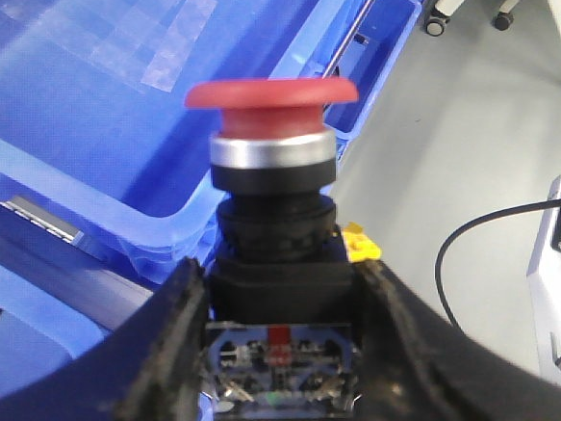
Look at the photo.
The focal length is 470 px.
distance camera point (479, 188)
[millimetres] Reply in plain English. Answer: Point (479, 188) has a depth from the camera of 1496 millimetres.
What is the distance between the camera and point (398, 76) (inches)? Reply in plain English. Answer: Point (398, 76) appears at a camera distance of 65.1 inches.
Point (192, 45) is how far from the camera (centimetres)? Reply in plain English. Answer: In camera coordinates, point (192, 45) has a depth of 47.9 centimetres.
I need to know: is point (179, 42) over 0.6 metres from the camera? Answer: no
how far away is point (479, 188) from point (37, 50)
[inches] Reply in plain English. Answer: Going straight from point (37, 50) to point (479, 188) covers 53.5 inches.
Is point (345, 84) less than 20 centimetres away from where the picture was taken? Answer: yes
